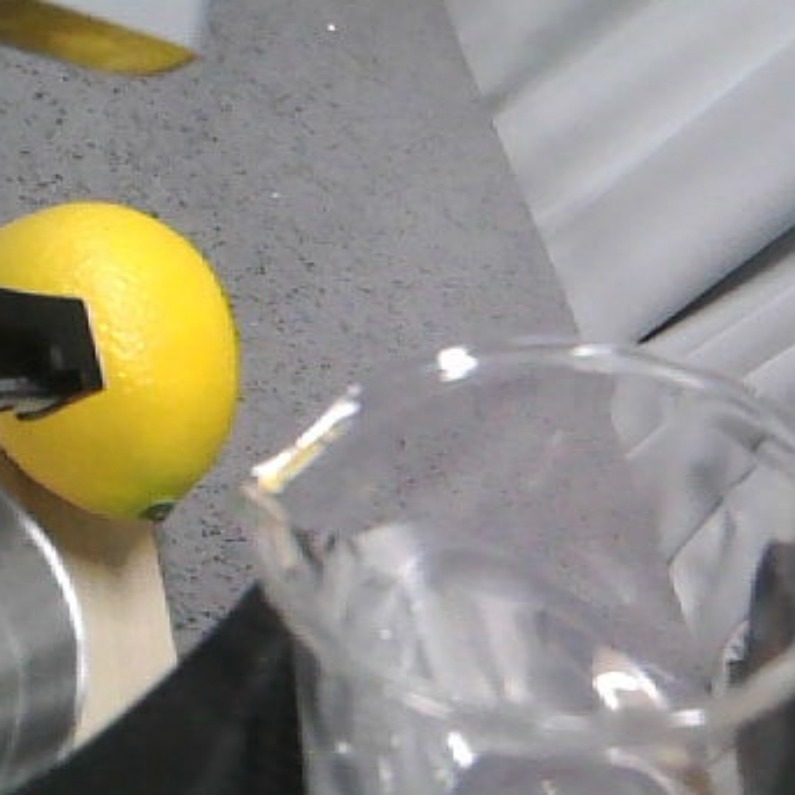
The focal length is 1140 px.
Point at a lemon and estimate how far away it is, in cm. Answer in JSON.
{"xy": [129, 447], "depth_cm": 27.9}
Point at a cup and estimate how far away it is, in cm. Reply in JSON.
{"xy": [568, 573], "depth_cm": 12.4}
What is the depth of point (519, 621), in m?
0.126
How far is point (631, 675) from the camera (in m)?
0.128
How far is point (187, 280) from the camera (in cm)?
29.9
